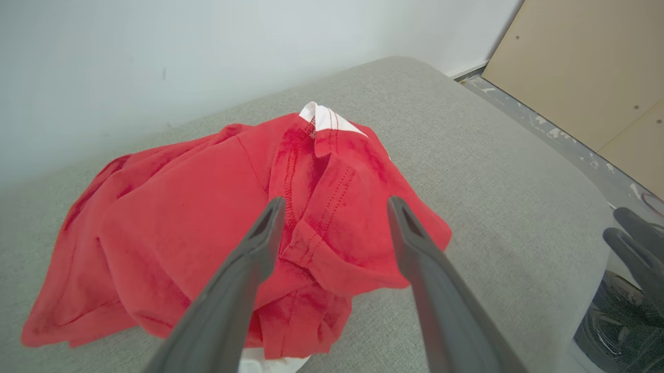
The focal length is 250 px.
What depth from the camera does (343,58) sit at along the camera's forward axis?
2.025 feet

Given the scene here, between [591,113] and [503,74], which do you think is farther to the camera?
[503,74]

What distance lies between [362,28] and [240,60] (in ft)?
1.00

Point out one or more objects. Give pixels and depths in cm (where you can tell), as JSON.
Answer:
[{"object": "garment", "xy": [208, 207]}, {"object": "tan board", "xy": [586, 77], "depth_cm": 84.1}]

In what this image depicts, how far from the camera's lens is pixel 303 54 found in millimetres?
542

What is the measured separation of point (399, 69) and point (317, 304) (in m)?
0.47

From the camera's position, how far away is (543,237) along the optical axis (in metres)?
0.30

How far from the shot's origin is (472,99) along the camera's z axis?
1.503 feet

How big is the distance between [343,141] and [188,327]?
16.6 cm

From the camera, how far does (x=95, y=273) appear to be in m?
0.19

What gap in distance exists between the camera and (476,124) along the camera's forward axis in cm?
40.3

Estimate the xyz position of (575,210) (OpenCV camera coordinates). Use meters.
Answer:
(0.340, 0.018, 0.339)

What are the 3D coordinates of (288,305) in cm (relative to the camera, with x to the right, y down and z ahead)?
(-2.9, 6.9, 16.0)

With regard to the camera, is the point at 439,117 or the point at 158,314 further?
the point at 439,117

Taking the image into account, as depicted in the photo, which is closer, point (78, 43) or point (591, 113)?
point (78, 43)

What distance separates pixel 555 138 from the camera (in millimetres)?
938

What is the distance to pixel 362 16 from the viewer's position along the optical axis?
1.852 ft

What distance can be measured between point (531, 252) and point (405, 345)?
19.7cm
